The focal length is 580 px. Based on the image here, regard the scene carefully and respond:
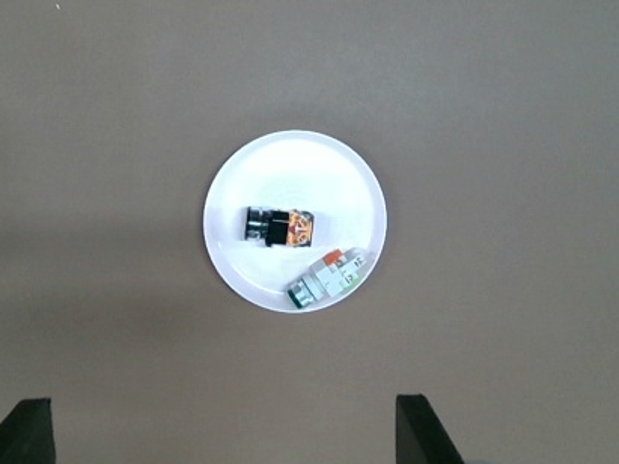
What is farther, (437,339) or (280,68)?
(437,339)

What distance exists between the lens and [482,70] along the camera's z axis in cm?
60.1

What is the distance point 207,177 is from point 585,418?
483 millimetres

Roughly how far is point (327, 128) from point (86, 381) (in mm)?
363

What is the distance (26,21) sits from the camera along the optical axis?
1.783 feet

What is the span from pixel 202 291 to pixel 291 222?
121 mm

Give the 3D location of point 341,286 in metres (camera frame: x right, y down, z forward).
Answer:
(0.030, 0.053, 0.580)

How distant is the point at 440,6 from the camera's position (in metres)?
0.587

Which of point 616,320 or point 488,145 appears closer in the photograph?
point 488,145

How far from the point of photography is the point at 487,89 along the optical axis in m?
0.604

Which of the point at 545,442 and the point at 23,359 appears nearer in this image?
the point at 23,359

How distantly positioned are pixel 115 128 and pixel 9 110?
4.21 inches

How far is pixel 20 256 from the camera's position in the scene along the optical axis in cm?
57.5

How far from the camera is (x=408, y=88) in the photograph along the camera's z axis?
59.6 centimetres

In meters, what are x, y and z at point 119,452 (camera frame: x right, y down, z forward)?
(-0.201, 0.233, 0.615)

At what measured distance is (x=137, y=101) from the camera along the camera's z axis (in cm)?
56.7

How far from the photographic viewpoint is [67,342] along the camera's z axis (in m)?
0.592

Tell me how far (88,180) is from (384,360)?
0.361 metres

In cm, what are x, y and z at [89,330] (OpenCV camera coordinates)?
(-22.8, 10.2, 59.4)

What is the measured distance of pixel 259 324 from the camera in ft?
2.012

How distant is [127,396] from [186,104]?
310mm
